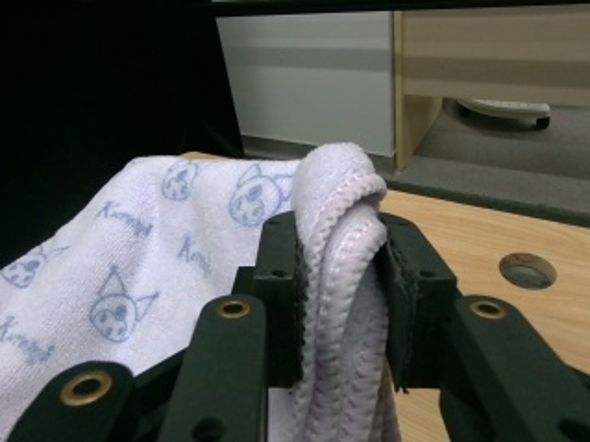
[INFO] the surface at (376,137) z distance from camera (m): 1.5
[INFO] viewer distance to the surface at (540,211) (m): 1.3
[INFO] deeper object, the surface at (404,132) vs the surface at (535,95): surface at (404,132)
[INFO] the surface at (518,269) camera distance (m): 0.4
